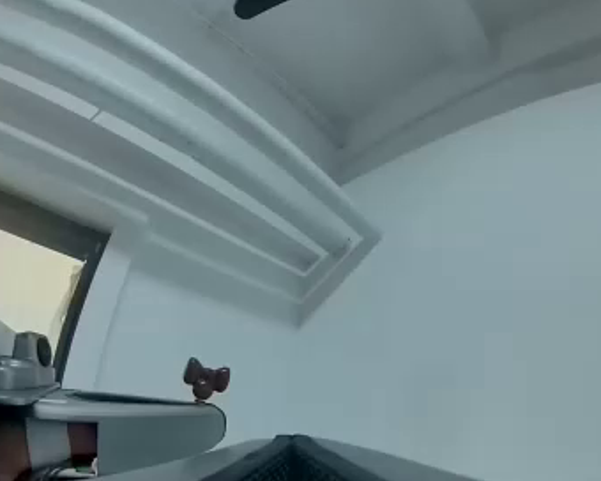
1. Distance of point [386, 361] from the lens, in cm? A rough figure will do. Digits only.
99
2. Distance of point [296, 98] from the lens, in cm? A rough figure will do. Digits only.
218
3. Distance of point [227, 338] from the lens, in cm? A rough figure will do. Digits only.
117
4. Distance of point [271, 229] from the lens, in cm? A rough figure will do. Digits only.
149
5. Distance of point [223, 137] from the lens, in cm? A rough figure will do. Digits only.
125
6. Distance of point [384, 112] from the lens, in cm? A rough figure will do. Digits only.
215
